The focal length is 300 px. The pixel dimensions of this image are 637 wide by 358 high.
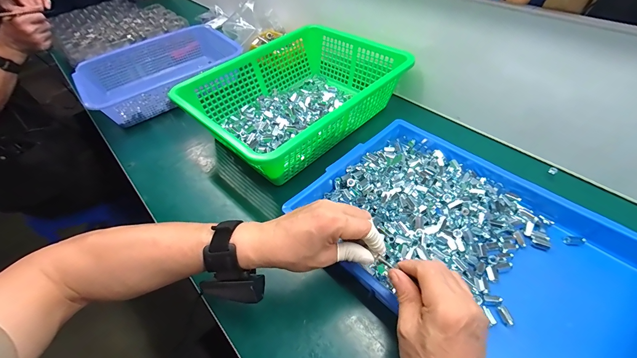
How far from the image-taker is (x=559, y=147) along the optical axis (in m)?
0.474

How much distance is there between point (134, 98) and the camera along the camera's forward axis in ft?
2.102

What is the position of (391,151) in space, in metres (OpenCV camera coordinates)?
(0.132, -0.050, 0.531)

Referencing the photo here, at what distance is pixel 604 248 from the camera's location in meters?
0.392

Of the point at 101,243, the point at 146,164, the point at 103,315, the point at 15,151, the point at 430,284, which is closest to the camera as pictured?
the point at 430,284

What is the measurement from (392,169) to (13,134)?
2.953ft

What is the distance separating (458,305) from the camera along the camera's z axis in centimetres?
26.0

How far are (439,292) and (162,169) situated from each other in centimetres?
53.3

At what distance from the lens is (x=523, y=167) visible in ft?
1.699

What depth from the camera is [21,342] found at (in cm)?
25.4

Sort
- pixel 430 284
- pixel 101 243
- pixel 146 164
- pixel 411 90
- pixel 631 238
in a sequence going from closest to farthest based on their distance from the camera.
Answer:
pixel 430 284 < pixel 101 243 < pixel 631 238 < pixel 146 164 < pixel 411 90

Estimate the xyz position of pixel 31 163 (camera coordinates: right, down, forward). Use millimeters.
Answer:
(-758, -41, 780)

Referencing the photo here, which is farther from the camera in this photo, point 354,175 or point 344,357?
point 354,175

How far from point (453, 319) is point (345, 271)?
16.1 cm

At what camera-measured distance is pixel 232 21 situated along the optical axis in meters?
0.742

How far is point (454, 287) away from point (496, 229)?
194mm

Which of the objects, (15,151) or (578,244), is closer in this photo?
(578,244)

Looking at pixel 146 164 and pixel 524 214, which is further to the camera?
pixel 146 164

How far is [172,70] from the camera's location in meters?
0.860

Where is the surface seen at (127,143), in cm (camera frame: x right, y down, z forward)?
(-42.2, -7.9, 65.1)

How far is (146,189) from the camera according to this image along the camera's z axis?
0.531 metres

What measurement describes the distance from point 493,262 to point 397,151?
226mm

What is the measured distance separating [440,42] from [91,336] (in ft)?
4.543
